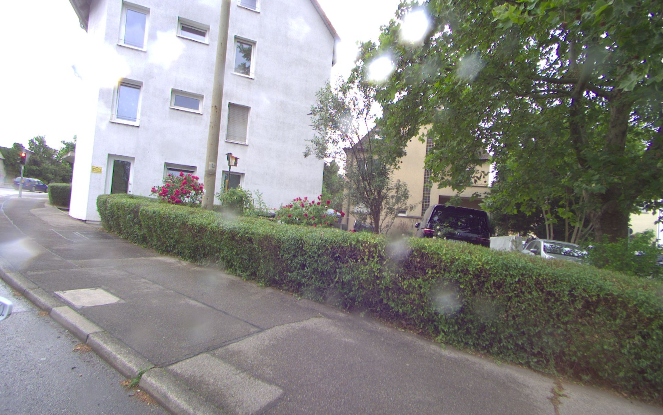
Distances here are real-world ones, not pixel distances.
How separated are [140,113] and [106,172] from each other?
7.95 ft

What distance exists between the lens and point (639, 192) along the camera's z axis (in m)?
7.01

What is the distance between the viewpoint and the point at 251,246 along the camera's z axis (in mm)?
5782

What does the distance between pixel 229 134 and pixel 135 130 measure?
3.38 m

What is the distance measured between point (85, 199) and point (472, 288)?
13.7m

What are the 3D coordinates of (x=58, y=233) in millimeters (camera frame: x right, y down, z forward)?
(-7366, 436, 9143)

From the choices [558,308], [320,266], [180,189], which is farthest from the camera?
[180,189]

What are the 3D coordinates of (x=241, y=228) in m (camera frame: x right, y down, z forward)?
(-1.60, 0.20, 5.97)

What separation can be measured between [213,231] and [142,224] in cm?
285

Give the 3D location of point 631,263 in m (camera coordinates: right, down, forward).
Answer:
(4.02, 0.60, 4.58)

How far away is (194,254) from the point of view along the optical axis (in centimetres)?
708

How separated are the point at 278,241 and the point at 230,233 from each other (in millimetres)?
1214

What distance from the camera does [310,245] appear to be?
5008mm

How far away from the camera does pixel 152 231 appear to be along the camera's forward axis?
26.3 ft

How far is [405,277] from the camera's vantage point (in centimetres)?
421

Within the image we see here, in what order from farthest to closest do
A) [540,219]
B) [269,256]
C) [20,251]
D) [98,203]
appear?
[540,219] → [98,203] → [20,251] → [269,256]

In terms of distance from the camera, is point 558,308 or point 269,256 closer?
point 558,308

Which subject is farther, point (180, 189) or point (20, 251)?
point (180, 189)

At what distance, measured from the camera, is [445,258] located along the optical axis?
3808mm

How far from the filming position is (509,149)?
255 inches

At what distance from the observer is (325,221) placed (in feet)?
24.8

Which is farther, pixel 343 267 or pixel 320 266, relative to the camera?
pixel 320 266

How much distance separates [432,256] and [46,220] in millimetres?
13469
